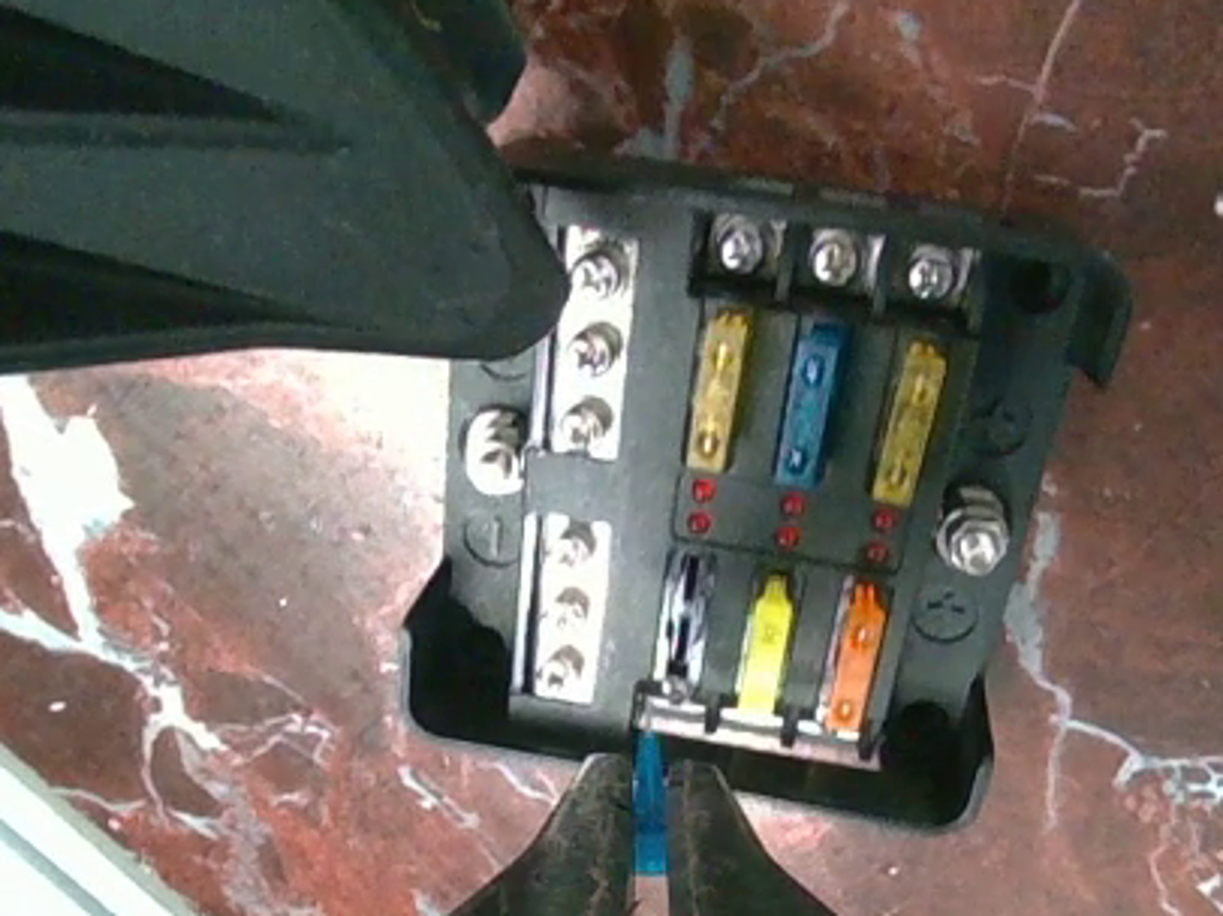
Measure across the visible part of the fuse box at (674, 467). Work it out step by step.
Physical span ≈ 8.4 cm
Endpoints: (451, 425), (1025, 534)
Span in pixels = sqrt((1025 - 451)^2 + (534 - 425)^2) = 584 px
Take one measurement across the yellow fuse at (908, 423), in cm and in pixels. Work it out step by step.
Physical span ≈ 2.1 cm
Endpoints: (888, 501), (930, 344)
Span in pixels = sqrt((930 - 888)^2 + (501 - 344)^2) = 163 px
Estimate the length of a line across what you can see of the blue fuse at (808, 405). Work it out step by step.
Physical span ≈ 2.1 cm
Endpoints: (793, 483), (825, 324)
Span in pixels = sqrt((825 - 793)^2 + (483 - 324)^2) = 162 px
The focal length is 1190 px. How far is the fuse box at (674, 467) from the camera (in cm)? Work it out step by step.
Distance from the camera = focal length * physical span / span in pixels = 1190 * 8.4 / 584 = 17.1 cm
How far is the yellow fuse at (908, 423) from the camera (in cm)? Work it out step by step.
Distance from the camera = focal length * physical span / span in pixels = 1190 * 2.1 / 163 = 15.3 cm
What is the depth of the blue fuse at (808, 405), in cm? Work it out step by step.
Distance from the camera = focal length * physical span / span in pixels = 1190 * 2.1 / 162 = 15.4 cm
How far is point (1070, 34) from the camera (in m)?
0.153
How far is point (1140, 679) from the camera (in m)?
0.195
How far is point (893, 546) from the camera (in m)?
0.162
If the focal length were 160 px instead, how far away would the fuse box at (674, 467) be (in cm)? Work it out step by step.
Distance from the camera = focal length * physical span / span in pixels = 160 * 8.4 / 584 = 2.3 cm
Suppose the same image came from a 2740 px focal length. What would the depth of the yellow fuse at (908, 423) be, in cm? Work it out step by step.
Distance from the camera = focal length * physical span / span in pixels = 2740 * 2.1 / 163 = 35.3 cm
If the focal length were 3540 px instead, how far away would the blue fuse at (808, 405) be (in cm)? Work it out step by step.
Distance from the camera = focal length * physical span / span in pixels = 3540 * 2.1 / 162 = 45.9 cm
